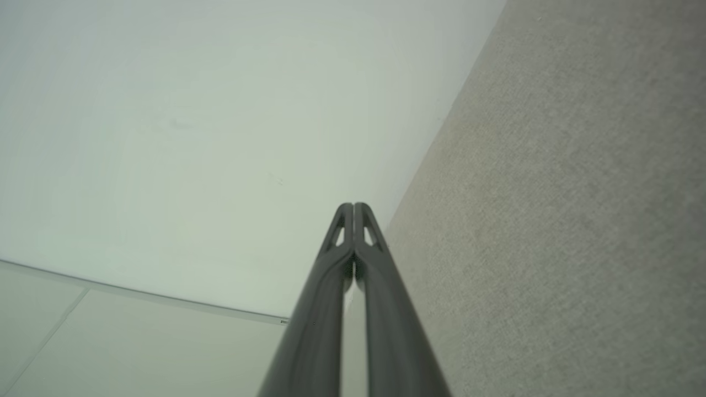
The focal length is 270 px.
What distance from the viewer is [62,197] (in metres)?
0.68

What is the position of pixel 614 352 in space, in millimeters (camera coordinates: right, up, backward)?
(127, -76, -122)

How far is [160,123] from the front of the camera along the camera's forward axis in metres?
0.59

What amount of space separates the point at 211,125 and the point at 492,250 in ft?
1.99

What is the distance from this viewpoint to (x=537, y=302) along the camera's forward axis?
16.7 centimetres

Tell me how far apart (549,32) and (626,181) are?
0.476 ft

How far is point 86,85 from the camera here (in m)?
0.54

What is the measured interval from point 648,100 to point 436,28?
17.03 inches

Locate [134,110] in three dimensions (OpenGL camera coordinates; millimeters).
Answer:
(-477, 188, -576)

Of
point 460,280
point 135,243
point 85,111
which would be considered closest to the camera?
point 460,280

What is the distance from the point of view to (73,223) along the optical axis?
728mm

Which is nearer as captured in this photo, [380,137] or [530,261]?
[530,261]

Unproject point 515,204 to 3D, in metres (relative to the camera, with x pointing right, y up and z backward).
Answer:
(0.123, -0.007, -0.201)

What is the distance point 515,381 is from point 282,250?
724 mm

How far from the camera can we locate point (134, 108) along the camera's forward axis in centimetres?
57.3

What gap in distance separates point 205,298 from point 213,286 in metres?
0.08

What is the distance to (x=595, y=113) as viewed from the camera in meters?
0.15

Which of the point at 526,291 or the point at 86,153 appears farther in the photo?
the point at 86,153

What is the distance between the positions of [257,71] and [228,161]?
0.23 m

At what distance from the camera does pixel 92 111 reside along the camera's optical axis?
0.57 meters

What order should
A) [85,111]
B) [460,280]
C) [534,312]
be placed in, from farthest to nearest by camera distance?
[85,111]
[460,280]
[534,312]

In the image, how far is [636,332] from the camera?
115mm

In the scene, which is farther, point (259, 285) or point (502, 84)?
point (259, 285)
